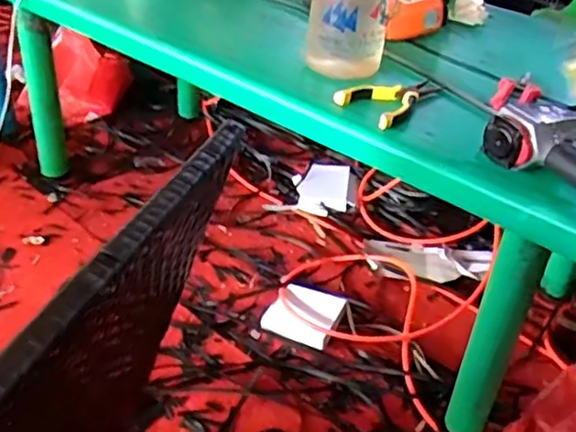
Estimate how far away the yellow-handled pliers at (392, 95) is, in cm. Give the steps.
Edges: (332, 97), (439, 91)
Real span across the view ≈ 13.6 cm
Apparent span = sqrt((439 - 332)^2 + (97 - 91)^2) = 107 px
Focal length ≈ 640 px
Distance = focal length * real span / apparent span = 640 * 13.6 / 107 = 81.3 cm
